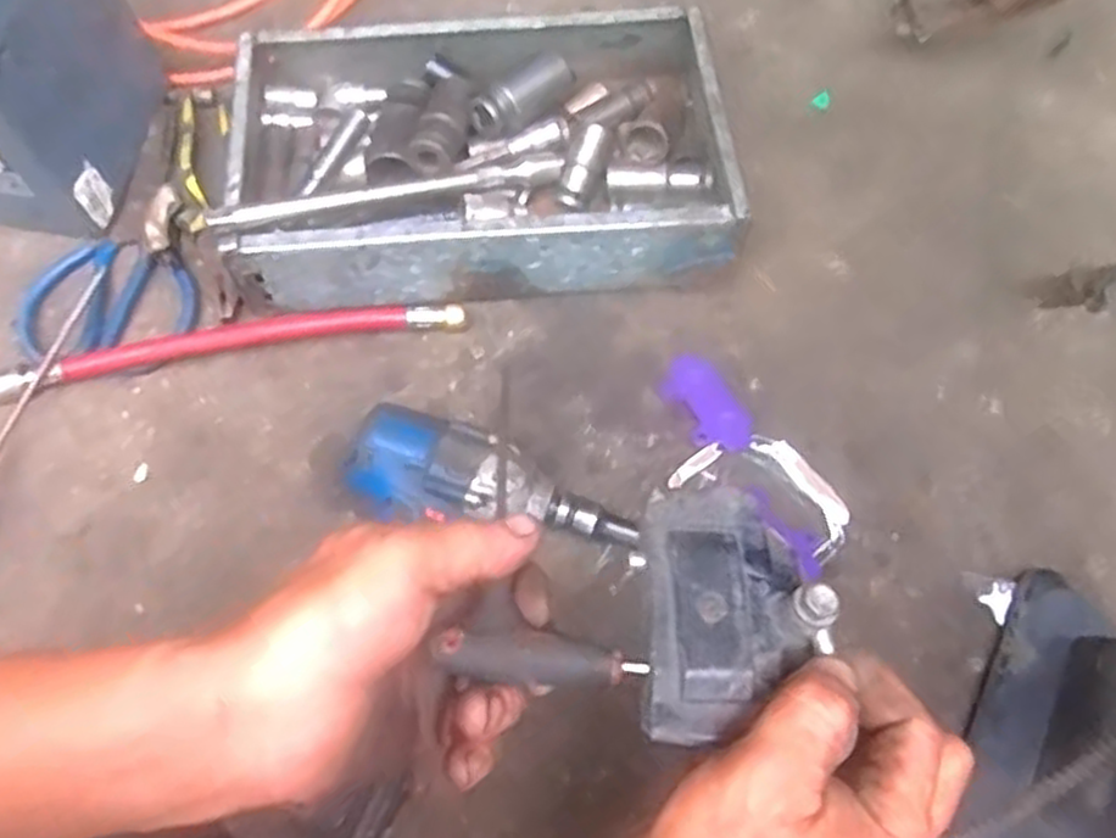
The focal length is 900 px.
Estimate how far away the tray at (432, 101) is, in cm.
63.9
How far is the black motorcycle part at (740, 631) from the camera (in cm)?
31.9
